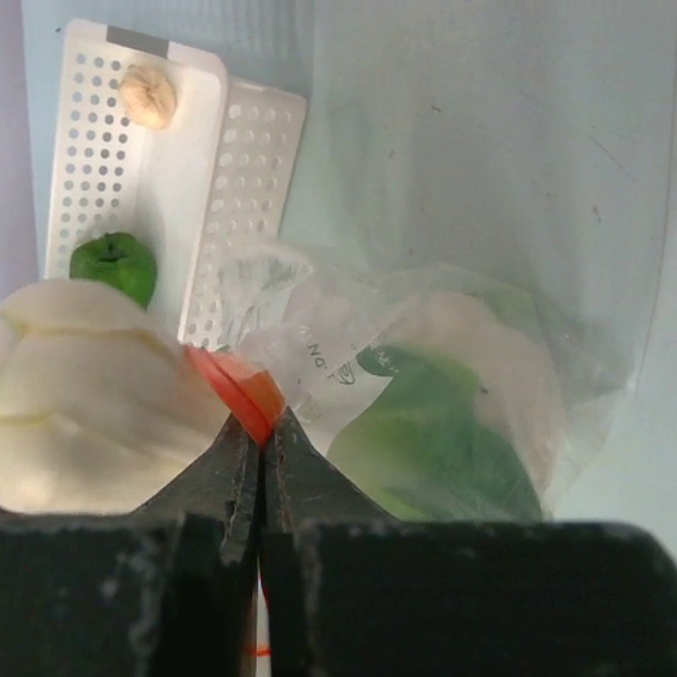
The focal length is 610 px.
**Question:** To grasp the small tan mushroom at (x=148, y=95), what opening width is needed?
**Answer:** Around 4.7 centimeters, I'd say.

**Question:** Which one is more distant from the lens: the small tan mushroom at (x=148, y=95) or the bag at (x=509, y=353)?
**Answer:** The small tan mushroom is more distant.

**Question:** Camera distance of the red-orange zipper at (x=239, y=384)?
**Answer:** Estimated at 13.2 centimeters.

